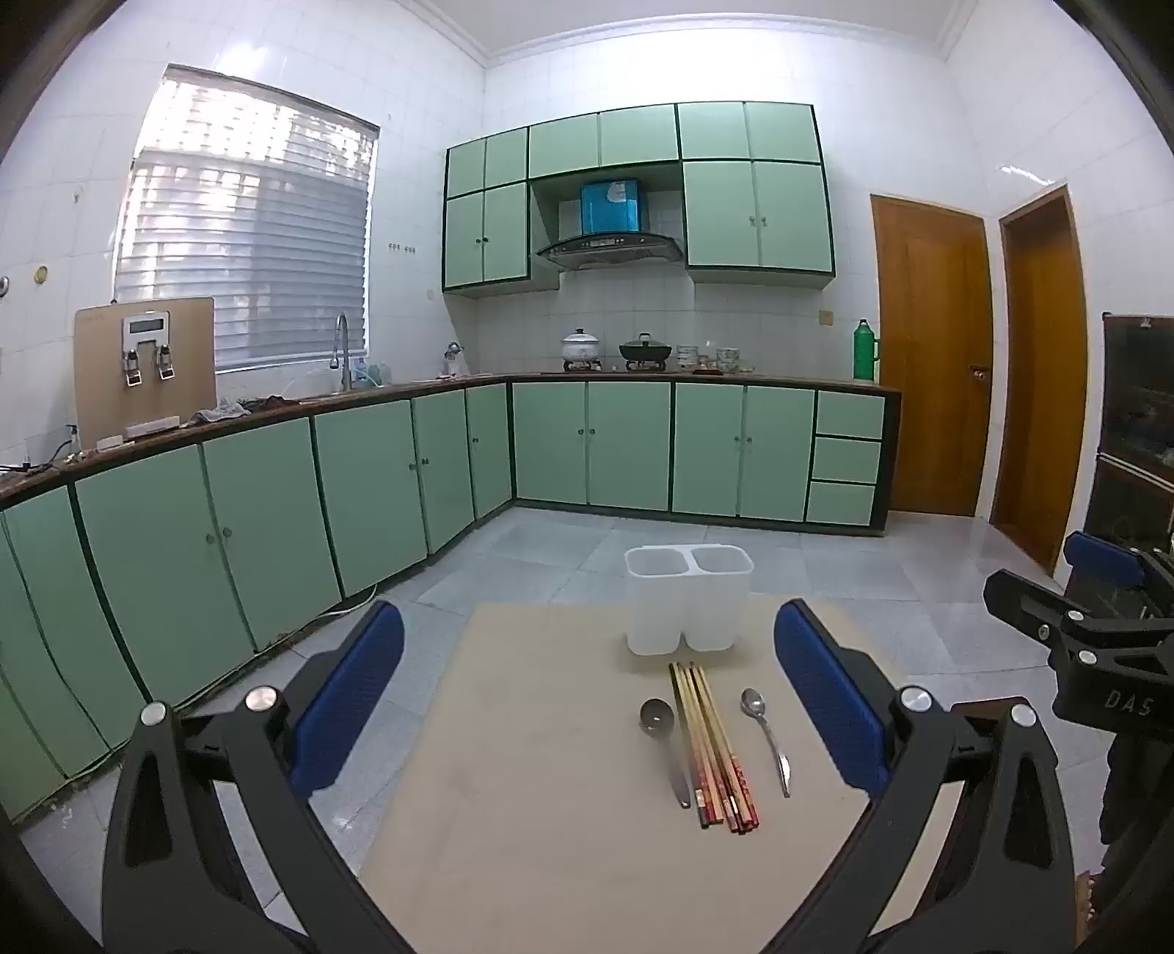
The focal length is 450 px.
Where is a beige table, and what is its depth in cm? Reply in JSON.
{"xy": [529, 807], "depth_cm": 32.6}
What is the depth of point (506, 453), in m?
2.584
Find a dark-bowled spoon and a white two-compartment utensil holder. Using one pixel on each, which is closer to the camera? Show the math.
Dark-bowled spoon: pixel (664, 748), depth: about 39.7 cm
White two-compartment utensil holder: pixel (688, 609), depth: about 51.6 cm
Compare the depths: 39.7 < 51.6
Closer: dark-bowled spoon
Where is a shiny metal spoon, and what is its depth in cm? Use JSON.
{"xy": [767, 738], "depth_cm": 39.2}
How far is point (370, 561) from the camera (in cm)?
161.7
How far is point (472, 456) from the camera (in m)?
2.254
